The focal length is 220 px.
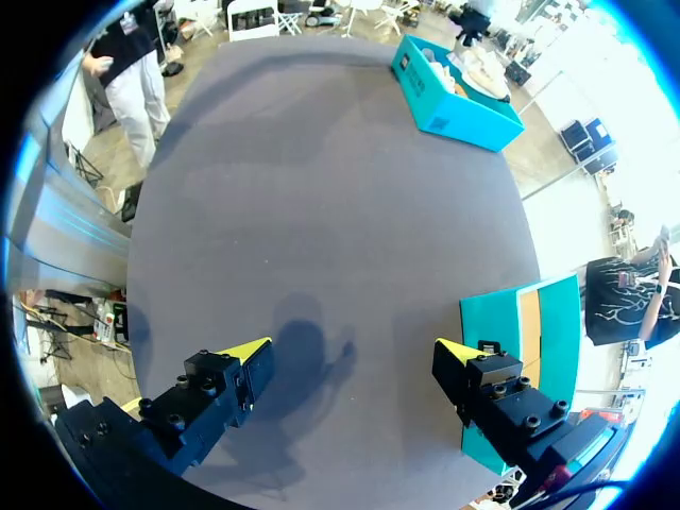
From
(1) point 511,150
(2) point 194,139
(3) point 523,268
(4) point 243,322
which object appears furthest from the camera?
(1) point 511,150

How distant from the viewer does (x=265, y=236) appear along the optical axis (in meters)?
0.339

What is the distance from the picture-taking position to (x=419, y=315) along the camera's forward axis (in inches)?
14.53

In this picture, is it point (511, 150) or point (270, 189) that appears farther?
point (511, 150)

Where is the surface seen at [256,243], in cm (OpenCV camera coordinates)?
(-15.8, -2.8, 33.4)

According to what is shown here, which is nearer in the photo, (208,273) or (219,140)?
(208,273)

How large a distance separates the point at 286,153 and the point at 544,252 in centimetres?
235.0

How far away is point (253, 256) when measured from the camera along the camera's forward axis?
32.9 cm

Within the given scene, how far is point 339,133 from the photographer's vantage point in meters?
0.415

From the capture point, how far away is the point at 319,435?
0.287 metres

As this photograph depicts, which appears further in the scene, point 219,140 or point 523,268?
point 523,268

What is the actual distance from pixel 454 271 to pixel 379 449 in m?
0.371

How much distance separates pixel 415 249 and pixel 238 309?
31.8 cm

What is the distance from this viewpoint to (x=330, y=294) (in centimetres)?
34.4

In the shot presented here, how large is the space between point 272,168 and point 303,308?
25.6 centimetres

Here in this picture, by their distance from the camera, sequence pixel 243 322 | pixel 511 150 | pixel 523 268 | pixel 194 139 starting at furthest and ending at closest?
1. pixel 511 150
2. pixel 523 268
3. pixel 194 139
4. pixel 243 322

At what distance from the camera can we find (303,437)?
0.280m

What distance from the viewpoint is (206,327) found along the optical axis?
28.7 centimetres

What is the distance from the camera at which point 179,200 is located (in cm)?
31.3

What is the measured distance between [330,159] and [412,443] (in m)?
0.572

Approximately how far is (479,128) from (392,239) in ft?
1.326

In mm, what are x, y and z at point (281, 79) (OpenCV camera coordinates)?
(-197, -486, 425)

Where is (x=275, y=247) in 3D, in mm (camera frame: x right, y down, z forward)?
(-126, -23, 340)
